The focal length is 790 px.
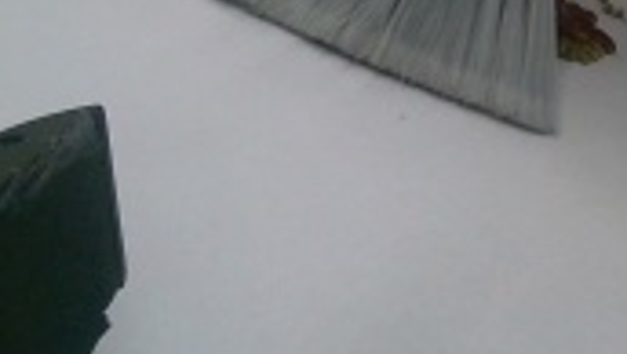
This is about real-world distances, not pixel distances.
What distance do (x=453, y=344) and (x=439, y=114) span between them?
0.316ft

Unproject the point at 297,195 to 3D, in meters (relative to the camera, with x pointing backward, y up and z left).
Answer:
(-0.245, -0.005, 0.004)

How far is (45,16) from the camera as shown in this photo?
0.295 meters

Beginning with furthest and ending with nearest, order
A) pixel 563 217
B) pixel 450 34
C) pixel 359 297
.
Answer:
pixel 450 34 > pixel 563 217 > pixel 359 297

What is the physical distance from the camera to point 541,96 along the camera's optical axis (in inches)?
11.27

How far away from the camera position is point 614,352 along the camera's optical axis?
0.701ft

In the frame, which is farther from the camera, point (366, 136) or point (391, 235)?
point (366, 136)

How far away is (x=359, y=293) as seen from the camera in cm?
22.1

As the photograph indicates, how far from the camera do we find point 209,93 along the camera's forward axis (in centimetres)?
27.5

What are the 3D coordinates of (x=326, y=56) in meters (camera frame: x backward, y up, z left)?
(-0.298, 0.045, -0.005)

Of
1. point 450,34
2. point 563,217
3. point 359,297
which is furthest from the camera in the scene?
point 450,34

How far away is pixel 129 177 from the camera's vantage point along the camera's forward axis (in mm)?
244

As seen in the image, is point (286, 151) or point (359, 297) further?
point (286, 151)

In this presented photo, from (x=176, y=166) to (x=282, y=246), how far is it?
44 millimetres

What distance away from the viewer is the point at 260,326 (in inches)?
8.29

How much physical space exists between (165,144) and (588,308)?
138 millimetres

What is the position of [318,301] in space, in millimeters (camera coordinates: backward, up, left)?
(-218, -33, -2)

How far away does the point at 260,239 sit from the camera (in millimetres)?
232

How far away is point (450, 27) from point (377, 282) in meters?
0.114

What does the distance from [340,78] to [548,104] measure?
78 mm

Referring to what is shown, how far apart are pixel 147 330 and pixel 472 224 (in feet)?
0.326

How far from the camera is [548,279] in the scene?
0.230 metres
